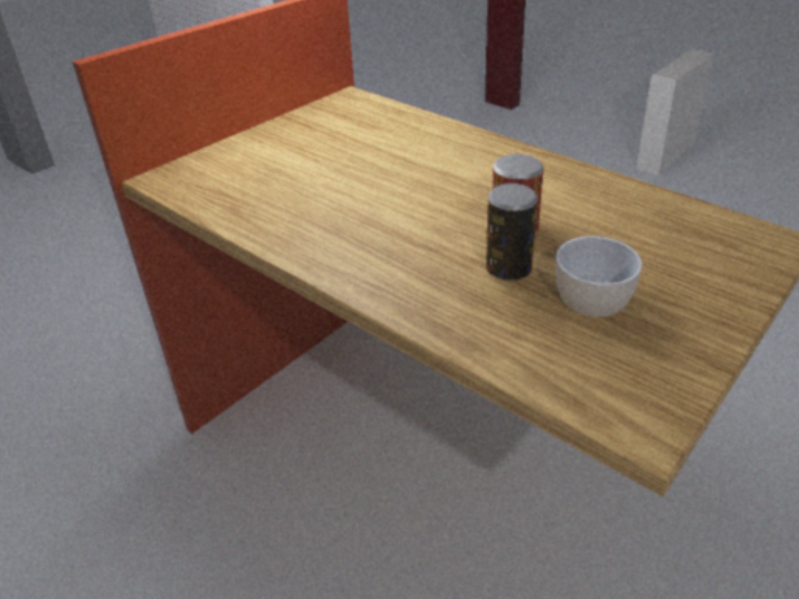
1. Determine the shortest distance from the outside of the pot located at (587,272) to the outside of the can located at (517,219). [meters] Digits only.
0.039
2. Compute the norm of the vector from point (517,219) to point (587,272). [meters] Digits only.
0.141
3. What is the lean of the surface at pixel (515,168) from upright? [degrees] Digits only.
88
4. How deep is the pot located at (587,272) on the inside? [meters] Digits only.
0.056
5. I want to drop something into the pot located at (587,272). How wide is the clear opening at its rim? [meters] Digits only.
0.103
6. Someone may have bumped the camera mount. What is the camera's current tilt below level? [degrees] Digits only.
38
